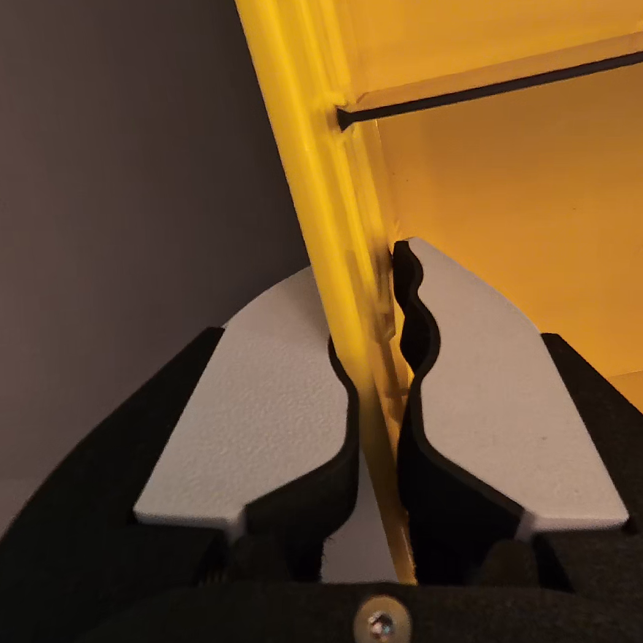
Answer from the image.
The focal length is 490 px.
Of the spot at (229, 305) and the spot at (531, 516), which has the smaller depth?
the spot at (531, 516)

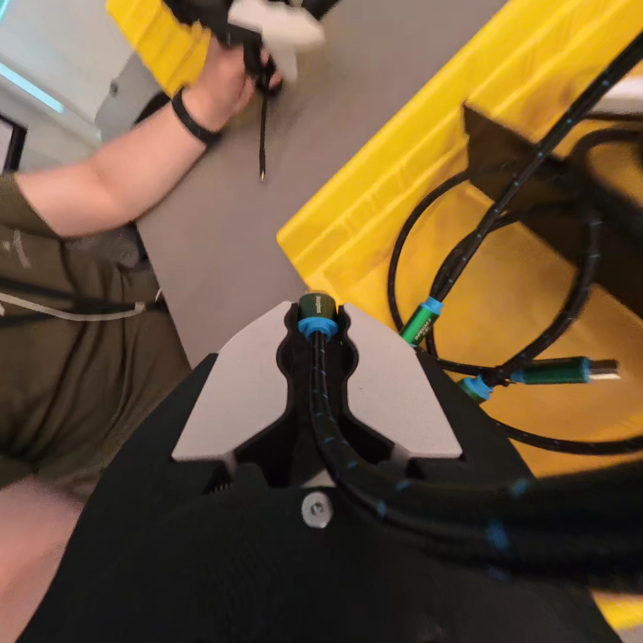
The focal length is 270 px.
Of the spot at (165, 324) and the spot at (407, 222), which has the smaller depth?
the spot at (407, 222)

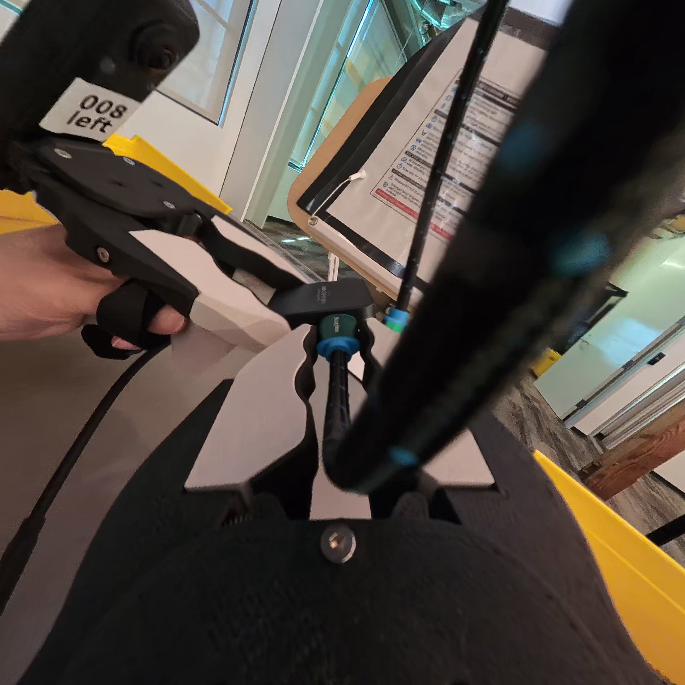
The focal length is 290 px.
Of the spot at (312, 341) and the spot at (165, 471), which has the smaller depth?
the spot at (165, 471)

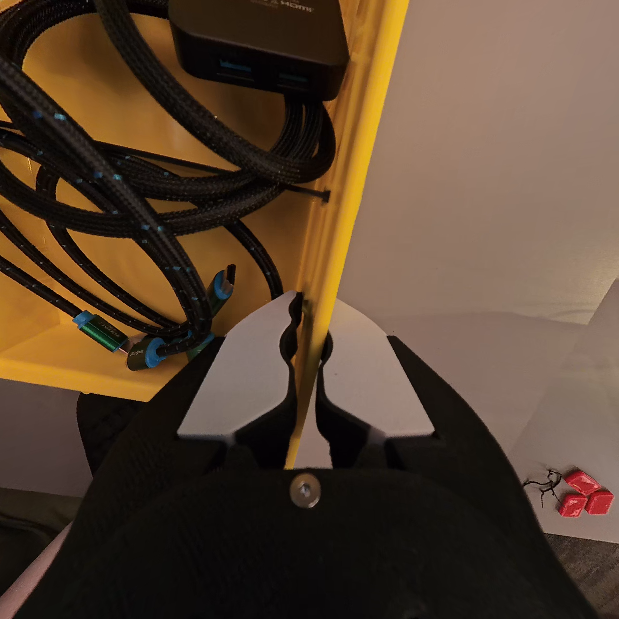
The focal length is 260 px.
Of the spot at (251, 478) and the spot at (281, 153), which has the smaller depth?
the spot at (251, 478)

